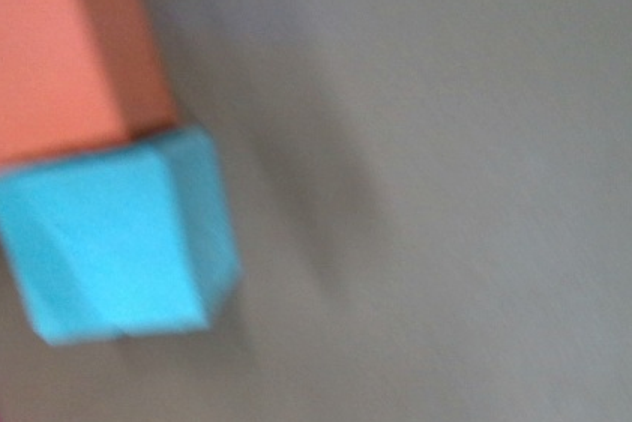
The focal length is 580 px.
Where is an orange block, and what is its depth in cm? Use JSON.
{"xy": [26, 48], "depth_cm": 16.6}
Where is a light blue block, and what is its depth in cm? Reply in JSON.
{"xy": [116, 236], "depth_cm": 18.1}
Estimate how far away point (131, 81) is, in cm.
18.9
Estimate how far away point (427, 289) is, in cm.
25.0
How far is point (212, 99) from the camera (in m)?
0.23
